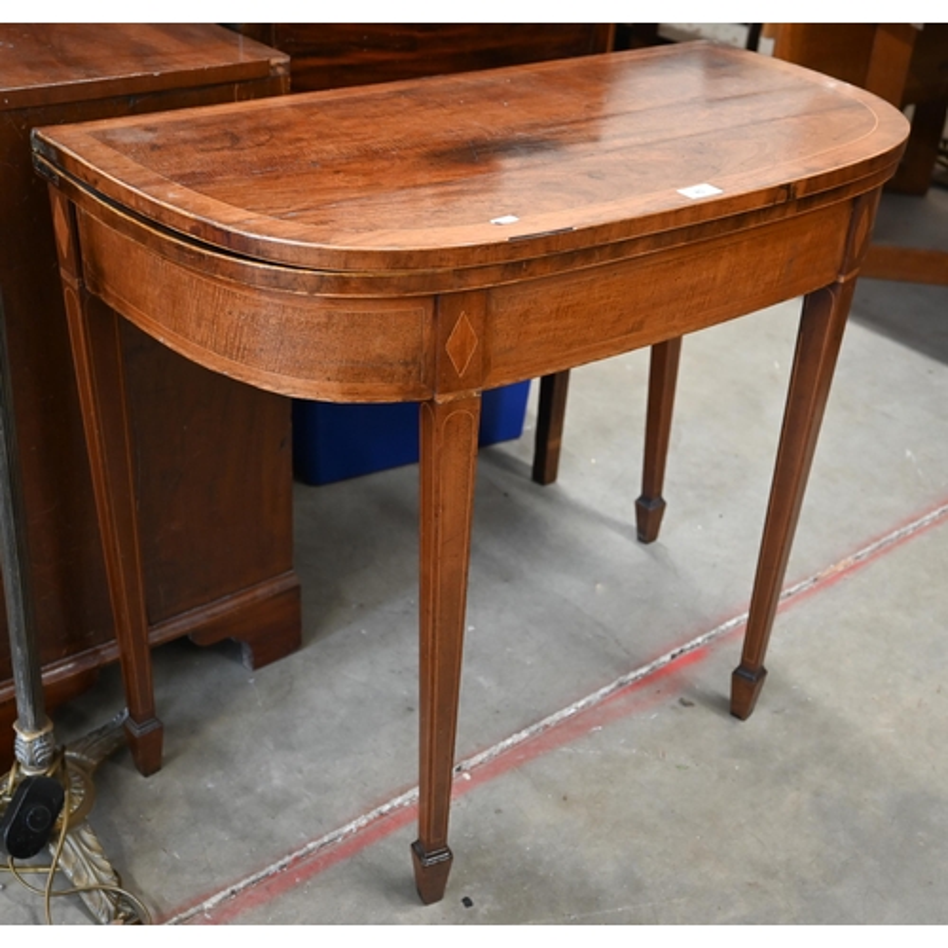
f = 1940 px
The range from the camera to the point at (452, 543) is 2.06 meters.
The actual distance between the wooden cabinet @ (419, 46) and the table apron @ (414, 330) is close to 1.05 meters.
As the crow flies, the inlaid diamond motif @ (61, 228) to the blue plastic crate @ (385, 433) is 1.20 meters.
